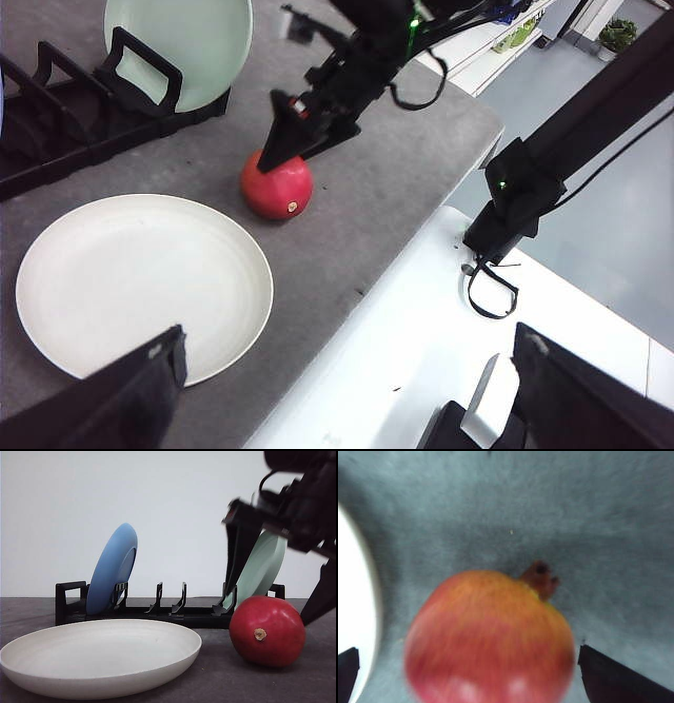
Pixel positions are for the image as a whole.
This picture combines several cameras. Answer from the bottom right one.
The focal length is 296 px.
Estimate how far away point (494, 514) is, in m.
0.174
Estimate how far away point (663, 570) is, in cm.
14.6
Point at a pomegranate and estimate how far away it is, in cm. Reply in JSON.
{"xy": [490, 654], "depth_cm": 10.6}
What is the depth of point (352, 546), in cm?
18.9
